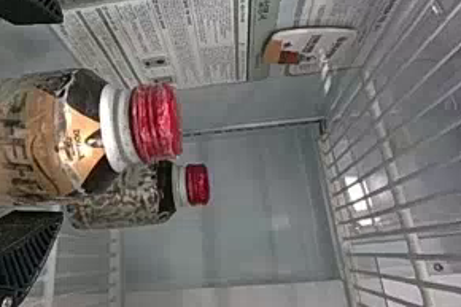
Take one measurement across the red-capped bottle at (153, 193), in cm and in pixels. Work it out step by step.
Real size: about 12.6 cm
Opposite edges: (68, 209), (208, 183)
Size in pixels = sqrt((208 - 68)^2 + (209 - 183)^2) = 142 px
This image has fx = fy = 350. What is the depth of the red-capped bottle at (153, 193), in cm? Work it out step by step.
Depth = focal length * real size / size in pixels = 350 * 12.6 / 142 = 31.1 cm
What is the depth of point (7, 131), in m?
0.15
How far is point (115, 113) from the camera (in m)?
0.15
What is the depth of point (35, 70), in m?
0.29
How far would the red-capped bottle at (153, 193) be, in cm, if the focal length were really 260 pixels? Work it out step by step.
Depth = focal length * real size / size in pixels = 260 * 12.6 / 142 = 23.1 cm
